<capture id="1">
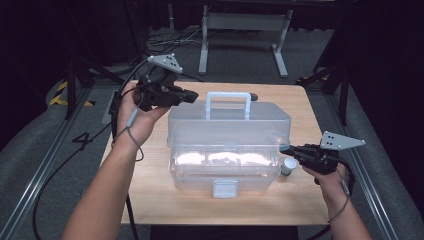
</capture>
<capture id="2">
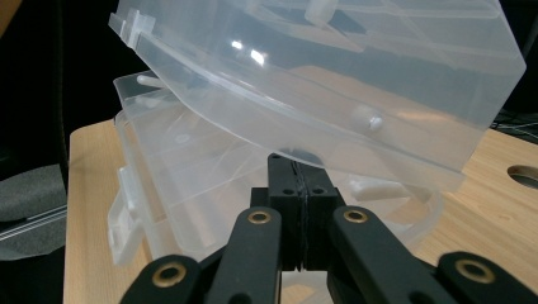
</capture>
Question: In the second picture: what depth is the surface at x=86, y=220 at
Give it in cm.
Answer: Roughly 33.9 centimeters.

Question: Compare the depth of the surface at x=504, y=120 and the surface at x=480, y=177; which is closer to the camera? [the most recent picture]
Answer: The surface at x=480, y=177.

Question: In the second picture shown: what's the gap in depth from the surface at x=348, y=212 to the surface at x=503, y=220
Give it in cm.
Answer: Roughly 21.9 centimeters.

